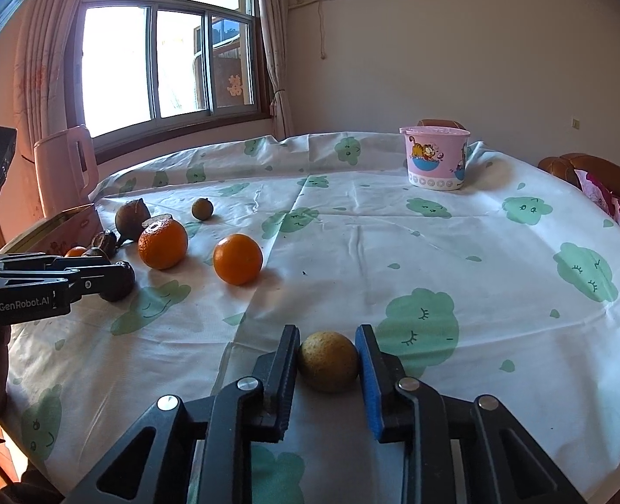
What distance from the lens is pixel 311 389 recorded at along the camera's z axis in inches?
4.05

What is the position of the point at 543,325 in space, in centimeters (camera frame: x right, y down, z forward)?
(13.8, 4.2, 10.9)

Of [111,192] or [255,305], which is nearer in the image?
[255,305]

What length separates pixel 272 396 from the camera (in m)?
0.07

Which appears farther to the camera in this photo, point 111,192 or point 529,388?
point 111,192

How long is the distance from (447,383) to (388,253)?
116 mm

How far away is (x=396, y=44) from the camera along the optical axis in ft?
5.83

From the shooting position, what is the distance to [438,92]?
6.096 ft

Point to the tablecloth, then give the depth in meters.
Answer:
[365,234], 0.226 meters

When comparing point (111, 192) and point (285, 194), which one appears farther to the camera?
point (111, 192)

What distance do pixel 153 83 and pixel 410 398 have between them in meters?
1.87

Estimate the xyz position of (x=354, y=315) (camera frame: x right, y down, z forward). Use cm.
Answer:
(2.4, 3.5, 14.3)

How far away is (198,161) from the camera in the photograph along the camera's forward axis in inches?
18.74

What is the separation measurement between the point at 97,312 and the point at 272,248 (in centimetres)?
15.6

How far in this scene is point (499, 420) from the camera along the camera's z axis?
47mm

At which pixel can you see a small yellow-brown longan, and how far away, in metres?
(328, 367), 0.094 metres

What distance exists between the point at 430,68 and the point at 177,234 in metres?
2.54

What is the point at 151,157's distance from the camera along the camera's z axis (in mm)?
1310

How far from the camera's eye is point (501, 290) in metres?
0.14
